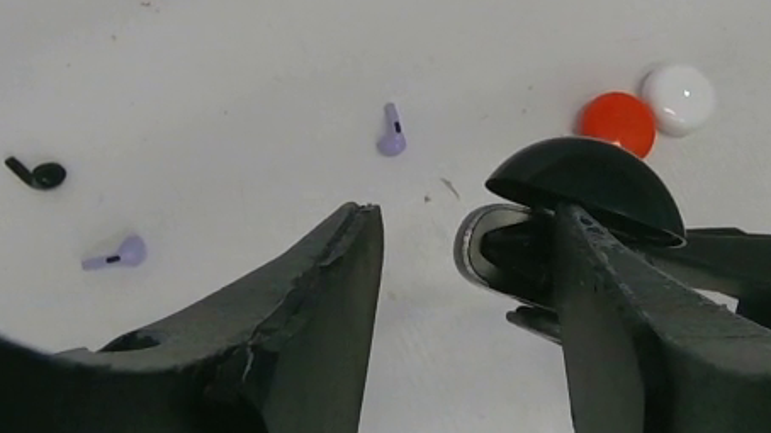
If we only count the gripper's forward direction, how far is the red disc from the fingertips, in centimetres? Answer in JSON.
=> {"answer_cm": 19.9}
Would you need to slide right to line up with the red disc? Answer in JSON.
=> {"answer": true}
